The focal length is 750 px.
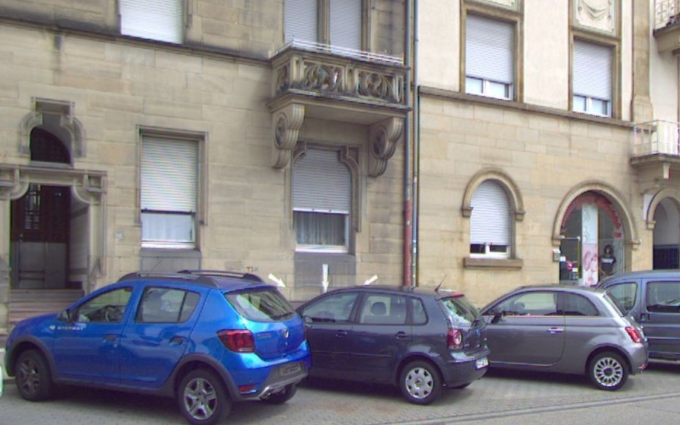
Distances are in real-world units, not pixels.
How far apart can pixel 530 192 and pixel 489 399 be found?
9.73 metres

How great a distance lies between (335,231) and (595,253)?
26.6 ft

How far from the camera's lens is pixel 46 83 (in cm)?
1342

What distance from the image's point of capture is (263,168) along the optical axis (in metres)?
15.3

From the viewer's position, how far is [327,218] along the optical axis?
54.8 feet

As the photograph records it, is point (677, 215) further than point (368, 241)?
Yes

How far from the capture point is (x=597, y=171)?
65.0ft

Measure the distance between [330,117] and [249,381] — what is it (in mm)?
8770

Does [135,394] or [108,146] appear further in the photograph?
[108,146]

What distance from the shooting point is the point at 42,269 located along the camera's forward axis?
15844 mm

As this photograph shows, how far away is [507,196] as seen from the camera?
1836 centimetres

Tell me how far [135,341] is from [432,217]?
981cm

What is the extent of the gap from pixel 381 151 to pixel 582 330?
6289 mm

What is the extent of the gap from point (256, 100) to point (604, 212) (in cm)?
1168

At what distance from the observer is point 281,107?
14665 millimetres

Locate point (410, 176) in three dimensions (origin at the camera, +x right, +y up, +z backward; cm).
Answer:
(160, 77, -1692)

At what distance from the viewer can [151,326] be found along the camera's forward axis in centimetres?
849

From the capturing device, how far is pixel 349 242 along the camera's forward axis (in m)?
16.1

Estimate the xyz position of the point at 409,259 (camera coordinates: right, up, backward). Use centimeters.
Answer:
(156, -102, -1672)

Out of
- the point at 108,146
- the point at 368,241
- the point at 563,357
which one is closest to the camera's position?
the point at 563,357

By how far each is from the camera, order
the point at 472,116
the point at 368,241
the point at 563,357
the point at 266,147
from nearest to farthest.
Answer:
1. the point at 563,357
2. the point at 266,147
3. the point at 368,241
4. the point at 472,116

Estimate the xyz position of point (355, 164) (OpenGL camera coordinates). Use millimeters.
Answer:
(367, 984, -16284)

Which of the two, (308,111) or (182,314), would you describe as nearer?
(182,314)
